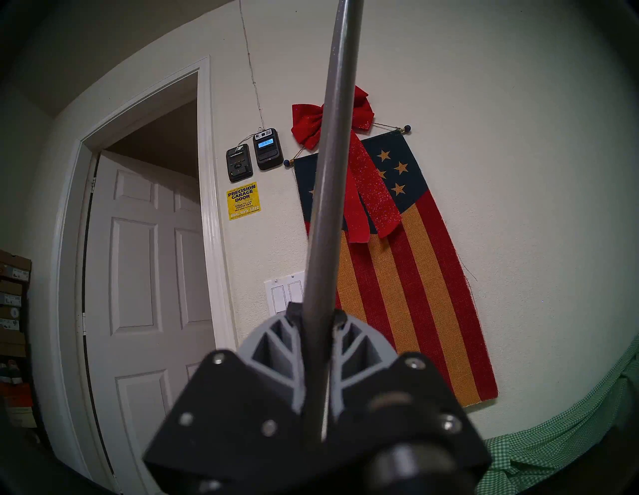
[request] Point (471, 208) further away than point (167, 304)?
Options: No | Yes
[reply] No
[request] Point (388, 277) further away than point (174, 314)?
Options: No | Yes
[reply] No
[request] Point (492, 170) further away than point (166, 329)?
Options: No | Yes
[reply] No
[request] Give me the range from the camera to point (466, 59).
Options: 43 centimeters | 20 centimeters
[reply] 20 centimeters
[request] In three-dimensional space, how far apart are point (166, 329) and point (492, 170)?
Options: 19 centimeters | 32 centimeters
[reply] 32 centimeters
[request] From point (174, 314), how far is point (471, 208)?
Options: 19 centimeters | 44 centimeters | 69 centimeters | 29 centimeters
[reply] 29 centimeters
